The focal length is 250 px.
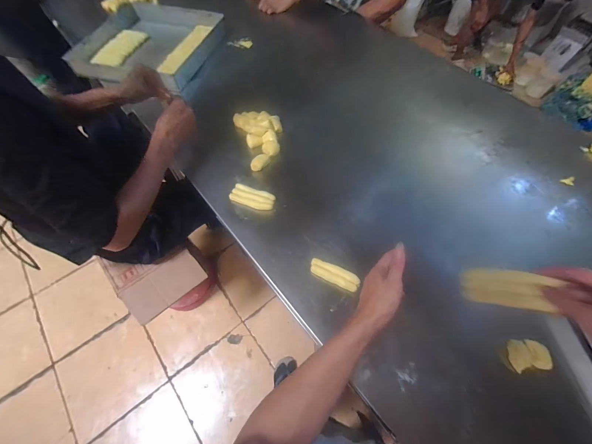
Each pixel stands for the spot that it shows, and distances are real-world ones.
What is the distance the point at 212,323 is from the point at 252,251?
3.160 ft

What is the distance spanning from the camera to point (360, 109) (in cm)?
141.5

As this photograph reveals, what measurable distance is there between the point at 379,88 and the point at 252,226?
111.7 cm

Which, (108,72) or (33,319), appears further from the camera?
(33,319)

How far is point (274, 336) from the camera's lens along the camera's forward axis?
1.34 meters

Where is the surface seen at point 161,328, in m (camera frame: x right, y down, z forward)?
(-0.694, 0.549, 1.311)

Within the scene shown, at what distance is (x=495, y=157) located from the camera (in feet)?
2.40

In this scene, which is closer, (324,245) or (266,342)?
(324,245)

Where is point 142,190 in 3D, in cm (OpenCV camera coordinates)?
(-33.6, -7.0, 55.8)

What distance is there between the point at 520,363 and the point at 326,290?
1.240ft

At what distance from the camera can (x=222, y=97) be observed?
1.13 metres

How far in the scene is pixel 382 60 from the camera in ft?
4.01

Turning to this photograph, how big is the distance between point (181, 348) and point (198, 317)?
0.527 ft

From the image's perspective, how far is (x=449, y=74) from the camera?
1.08 metres

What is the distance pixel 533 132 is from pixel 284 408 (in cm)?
122.2

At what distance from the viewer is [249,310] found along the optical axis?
1.35 meters

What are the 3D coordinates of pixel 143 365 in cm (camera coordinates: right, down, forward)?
(-75.1, 70.9, 125.7)

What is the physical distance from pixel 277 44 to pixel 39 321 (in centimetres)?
196.4

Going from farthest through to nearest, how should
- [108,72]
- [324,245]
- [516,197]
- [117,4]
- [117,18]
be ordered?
[117,4], [117,18], [108,72], [516,197], [324,245]

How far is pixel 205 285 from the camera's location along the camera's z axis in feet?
4.28

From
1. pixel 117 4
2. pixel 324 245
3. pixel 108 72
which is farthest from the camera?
pixel 117 4

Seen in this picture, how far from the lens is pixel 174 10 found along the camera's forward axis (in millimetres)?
1070
